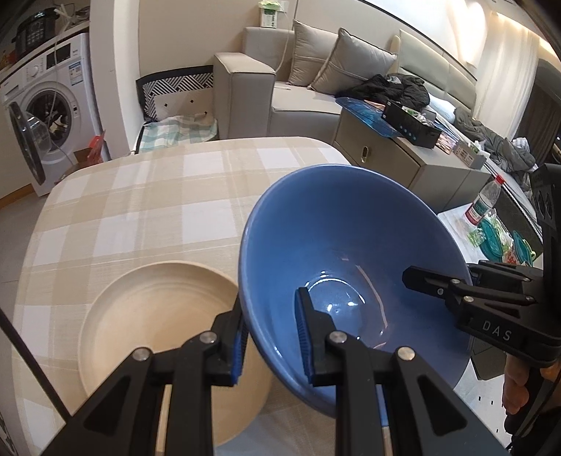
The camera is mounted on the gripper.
1. What's the range from the camera to the glossy blue ceramic bowl near (x=349, y=249)? Measure in inches.
6.6 inches
2. I want to know how far the beige plate near (x=158, y=323) is from the glossy blue ceramic bowl near (x=349, y=249). Measure in inches.
8.2 inches
3. How far apart, point to point, are the spot at (x=406, y=351) and the spot at (x=370, y=103)? Measure in inches.
36.6 inches
4. Which is further into the scene, the spot at (x=436, y=355) or the spot at (x=163, y=328)?
the spot at (x=163, y=328)
5. camera to the beige plate near (x=158, y=323) distance pls
Measure in inches.
7.9 inches
